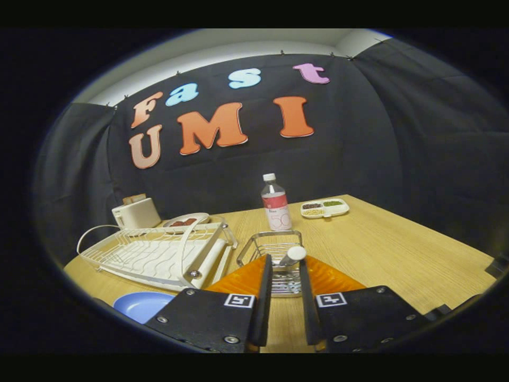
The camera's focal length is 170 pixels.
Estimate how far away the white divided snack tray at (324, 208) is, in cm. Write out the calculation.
Real size ≈ 16.7 cm
Opposite edges: (299, 211), (348, 206)
Apparent size = sqrt((348 - 299)^2 + (211 - 206)^2) = 49 px
Distance = focal length * real size / apparent size = 170 * 16.7 / 49 = 57.9 cm
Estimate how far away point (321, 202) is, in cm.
64.0
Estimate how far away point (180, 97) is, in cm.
63.8
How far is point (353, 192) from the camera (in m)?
0.77
